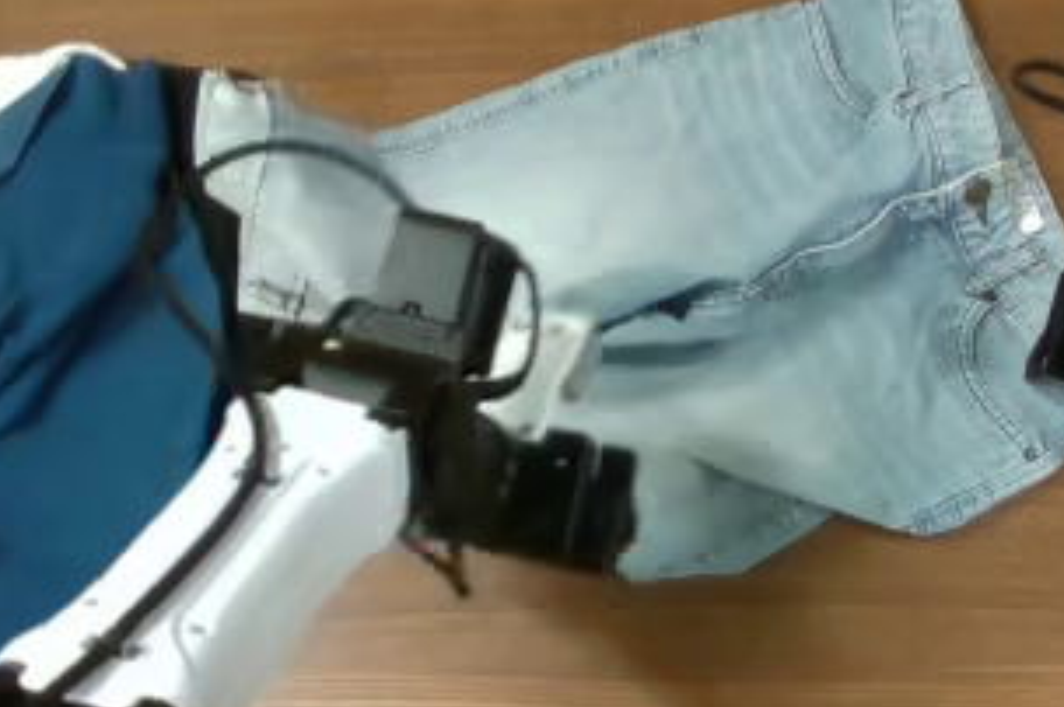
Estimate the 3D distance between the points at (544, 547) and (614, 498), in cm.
4.4
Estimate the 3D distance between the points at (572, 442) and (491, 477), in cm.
5.6
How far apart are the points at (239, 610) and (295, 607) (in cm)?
5.0
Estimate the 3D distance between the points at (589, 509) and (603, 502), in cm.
0.8
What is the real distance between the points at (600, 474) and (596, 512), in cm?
2.2
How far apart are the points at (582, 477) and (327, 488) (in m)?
0.231
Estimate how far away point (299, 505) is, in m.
0.545
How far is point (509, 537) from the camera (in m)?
0.781
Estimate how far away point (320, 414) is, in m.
0.584
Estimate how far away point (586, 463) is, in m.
0.779
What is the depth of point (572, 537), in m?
0.781
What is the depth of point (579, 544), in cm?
79.1
